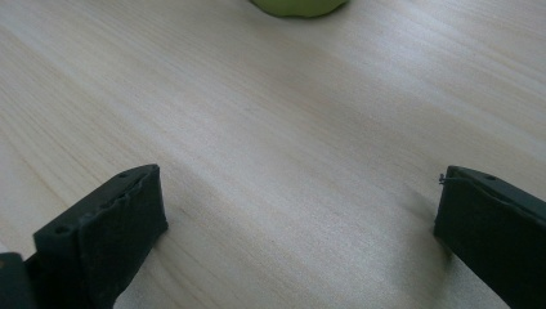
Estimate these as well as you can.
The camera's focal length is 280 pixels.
(1) In three-dimensional space, how far apart are pixel (332, 243) and pixel (309, 183)? [centimeters]
Solution: approx. 2.3cm
(2) Please report the distance between the lens and pixel (332, 243). [centimeters]
Solution: approx. 9.5cm
(3) How distant is pixel (320, 67) from pixel (446, 296)? [centimeters]
Solution: approx. 10.0cm
(4) What distance separates pixel (446, 296) from the camera? [centimeters]
Solution: approx. 8.8cm
(5) Between pixel (84, 23) and pixel (309, 183), what's closest to the camera?
Solution: pixel (309, 183)
